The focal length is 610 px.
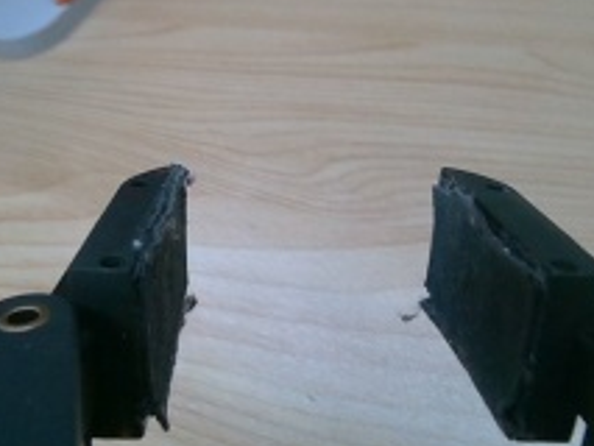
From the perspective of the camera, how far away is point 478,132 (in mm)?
215

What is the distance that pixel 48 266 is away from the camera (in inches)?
8.15

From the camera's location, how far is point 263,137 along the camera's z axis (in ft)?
0.753

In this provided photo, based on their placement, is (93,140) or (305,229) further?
(93,140)

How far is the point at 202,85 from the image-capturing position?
25.5cm

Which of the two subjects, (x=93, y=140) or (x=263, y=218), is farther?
(x=93, y=140)

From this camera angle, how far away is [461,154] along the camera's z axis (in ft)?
0.689

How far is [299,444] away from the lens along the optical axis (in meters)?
0.159

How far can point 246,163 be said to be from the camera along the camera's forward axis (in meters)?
0.222

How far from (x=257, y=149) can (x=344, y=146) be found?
32mm

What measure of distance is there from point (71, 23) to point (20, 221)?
0.127m

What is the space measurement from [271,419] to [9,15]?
252 mm

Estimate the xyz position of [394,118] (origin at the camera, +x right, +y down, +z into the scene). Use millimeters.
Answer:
(36, -39, 225)

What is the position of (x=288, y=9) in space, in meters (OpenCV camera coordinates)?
(-0.004, -0.100, 0.280)

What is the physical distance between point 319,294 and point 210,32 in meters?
0.153

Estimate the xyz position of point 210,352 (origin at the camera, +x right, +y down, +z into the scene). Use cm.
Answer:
(-2.6, 3.8, 17.8)

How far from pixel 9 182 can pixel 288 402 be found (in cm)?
14.8

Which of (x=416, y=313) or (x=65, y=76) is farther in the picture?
(x=65, y=76)

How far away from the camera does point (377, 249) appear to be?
0.629 ft

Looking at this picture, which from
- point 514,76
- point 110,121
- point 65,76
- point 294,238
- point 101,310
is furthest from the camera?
point 65,76

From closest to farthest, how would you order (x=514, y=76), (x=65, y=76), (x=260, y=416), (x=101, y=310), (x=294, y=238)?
(x=101, y=310)
(x=260, y=416)
(x=294, y=238)
(x=514, y=76)
(x=65, y=76)

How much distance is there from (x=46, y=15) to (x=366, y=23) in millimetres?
159

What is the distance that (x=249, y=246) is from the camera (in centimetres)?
19.9
